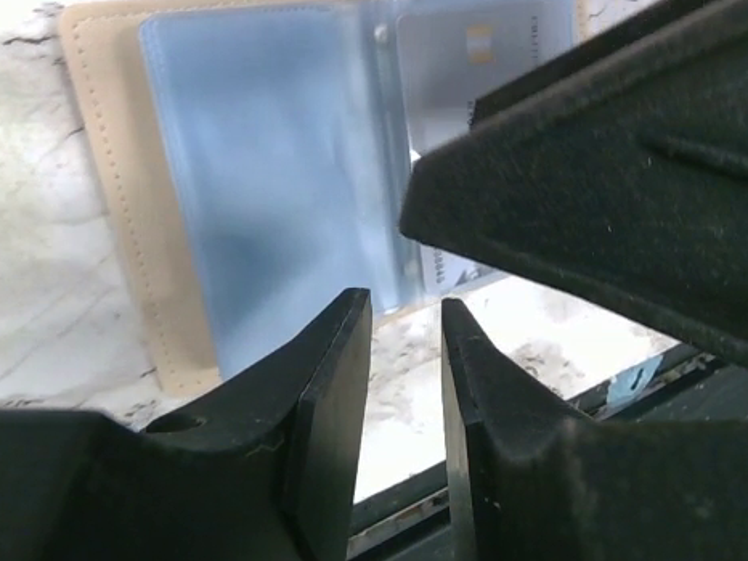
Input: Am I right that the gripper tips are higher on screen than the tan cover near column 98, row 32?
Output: No.
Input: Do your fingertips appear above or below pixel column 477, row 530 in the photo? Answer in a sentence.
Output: The fingertips appear above pixel column 477, row 530 in the photo.
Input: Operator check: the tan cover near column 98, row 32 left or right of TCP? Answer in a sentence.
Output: Compared with the jaws, the tan cover near column 98, row 32 is off to the left.
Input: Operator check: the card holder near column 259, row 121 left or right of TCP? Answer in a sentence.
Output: Compared with the jaws, the card holder near column 259, row 121 is off to the left.
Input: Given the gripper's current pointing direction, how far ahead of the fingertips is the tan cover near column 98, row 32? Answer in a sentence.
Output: The forward offset of the tan cover near column 98, row 32 from the gripper's fingertips along the approach axis is 4.9 centimetres.
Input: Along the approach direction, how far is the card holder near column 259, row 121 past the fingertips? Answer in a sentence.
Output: The approach-axis offset between the TCP and the card holder near column 259, row 121 is 5.0 centimetres.
